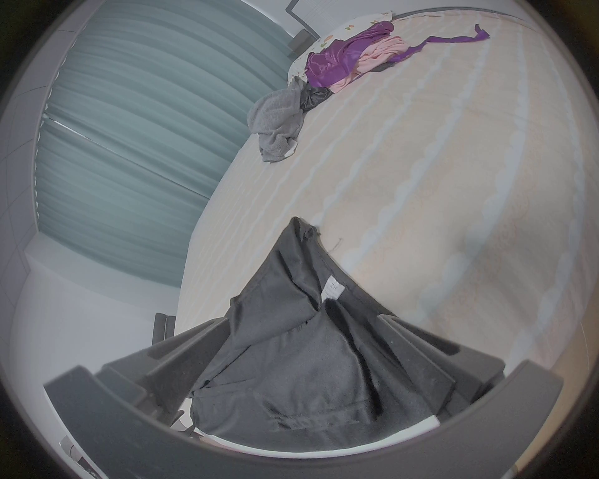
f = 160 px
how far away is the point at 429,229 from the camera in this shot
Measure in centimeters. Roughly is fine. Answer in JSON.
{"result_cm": 11}
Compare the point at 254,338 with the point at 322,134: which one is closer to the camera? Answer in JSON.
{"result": "point at 254,338"}
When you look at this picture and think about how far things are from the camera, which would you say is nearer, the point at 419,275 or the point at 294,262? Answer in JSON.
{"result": "point at 419,275"}
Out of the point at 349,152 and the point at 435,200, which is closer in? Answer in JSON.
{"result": "point at 435,200"}
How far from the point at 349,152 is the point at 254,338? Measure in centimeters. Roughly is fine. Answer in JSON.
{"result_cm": 28}
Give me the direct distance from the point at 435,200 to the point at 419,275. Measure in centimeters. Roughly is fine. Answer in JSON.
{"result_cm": 7}
